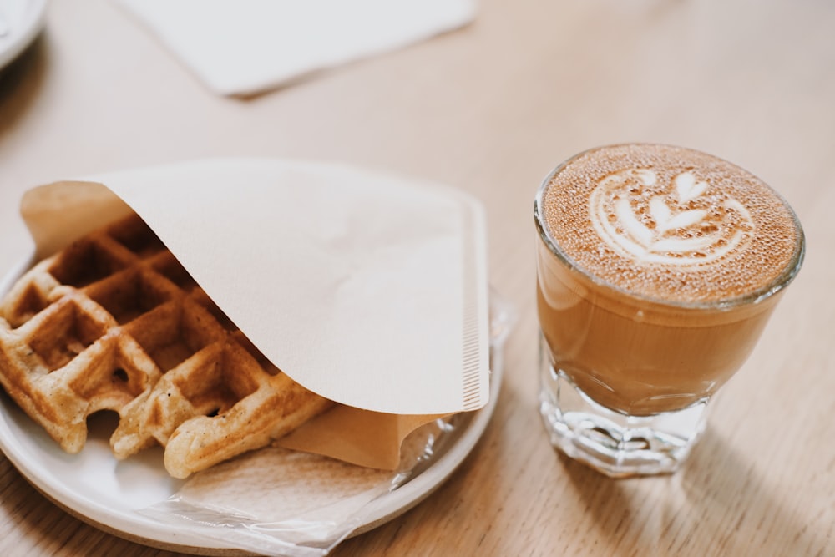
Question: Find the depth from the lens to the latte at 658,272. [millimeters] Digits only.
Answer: 341

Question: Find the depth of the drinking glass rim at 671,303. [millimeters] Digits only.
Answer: 326

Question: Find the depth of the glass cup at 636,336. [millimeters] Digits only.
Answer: 340

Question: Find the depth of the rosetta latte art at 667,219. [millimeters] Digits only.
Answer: 361

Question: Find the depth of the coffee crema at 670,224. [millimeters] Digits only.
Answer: 359

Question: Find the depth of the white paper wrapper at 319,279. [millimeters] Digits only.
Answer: 392

